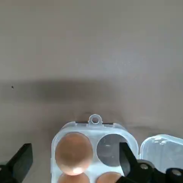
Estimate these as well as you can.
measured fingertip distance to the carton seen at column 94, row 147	0.033 m.
